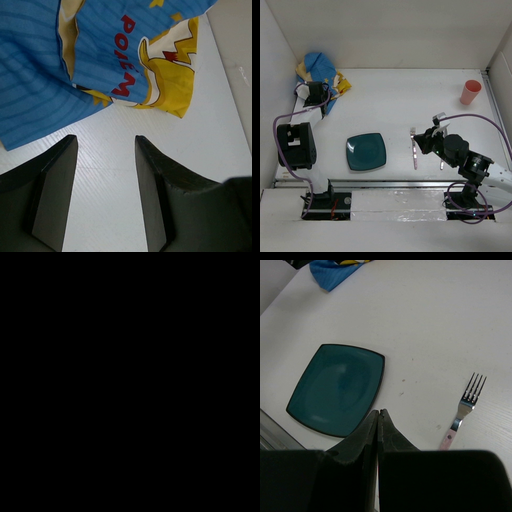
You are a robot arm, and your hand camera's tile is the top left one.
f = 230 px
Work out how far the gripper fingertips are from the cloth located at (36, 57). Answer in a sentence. It's 0.083 m.
